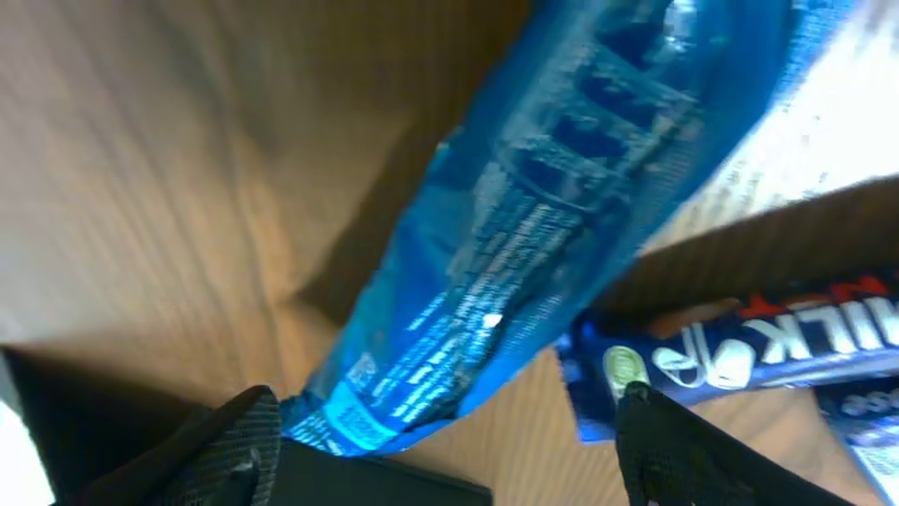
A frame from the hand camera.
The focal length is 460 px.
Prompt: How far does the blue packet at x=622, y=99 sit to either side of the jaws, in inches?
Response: Something like 1.0 inches right.

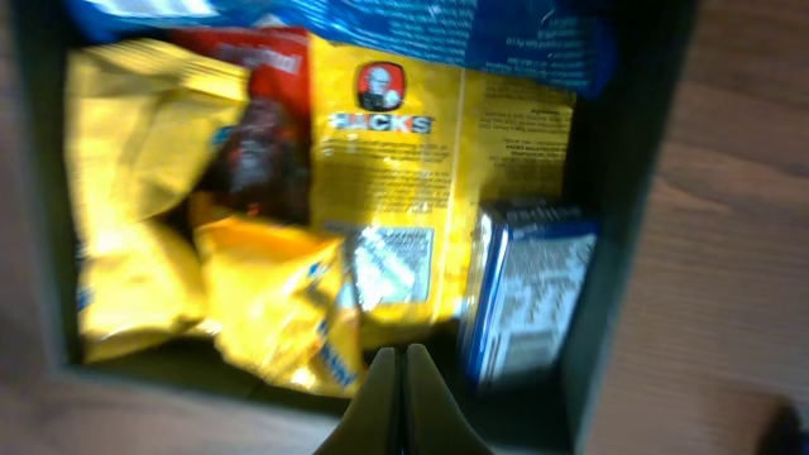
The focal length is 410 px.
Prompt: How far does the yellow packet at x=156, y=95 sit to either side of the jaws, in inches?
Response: Something like 3.2 inches left.

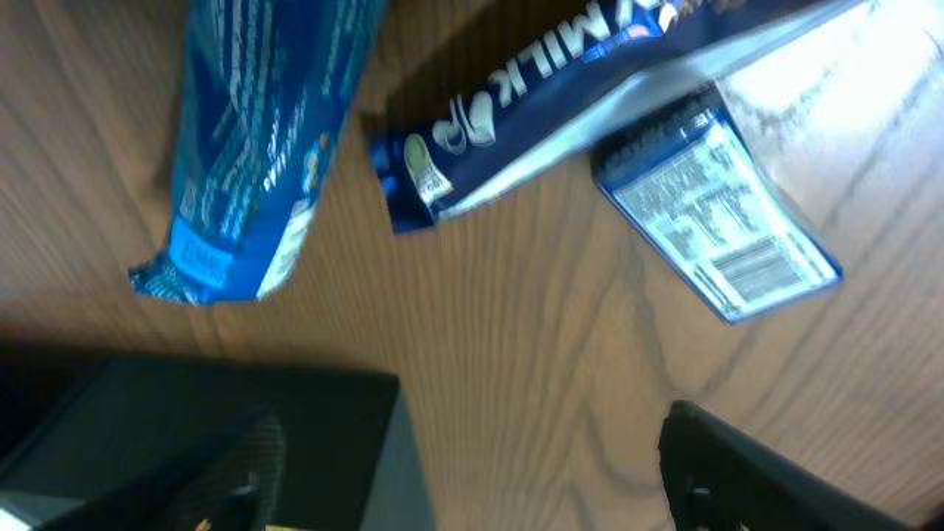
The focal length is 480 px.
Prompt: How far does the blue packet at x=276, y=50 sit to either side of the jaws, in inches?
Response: Something like 1.7 inches left.

